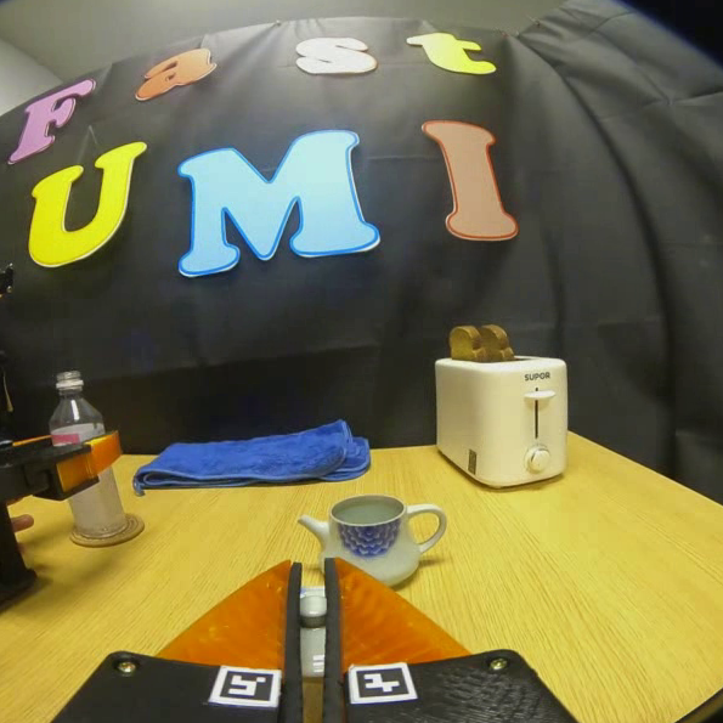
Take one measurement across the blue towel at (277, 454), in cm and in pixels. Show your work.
Real size ≈ 34.7 cm
Edges: (147, 463), (369, 449)
Size in the image = sqrt((369 - 147)^2 + (463 - 449)^2) = 222 px
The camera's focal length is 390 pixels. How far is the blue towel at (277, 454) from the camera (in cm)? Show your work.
Depth = focal length * real size / size in the image = 390 * 34.7 / 222 = 61.0 cm
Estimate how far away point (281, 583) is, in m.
0.119
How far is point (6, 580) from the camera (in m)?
0.221
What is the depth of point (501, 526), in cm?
33.6
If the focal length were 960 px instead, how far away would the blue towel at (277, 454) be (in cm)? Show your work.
Depth = focal length * real size / size in the image = 960 * 34.7 / 222 = 150.1 cm
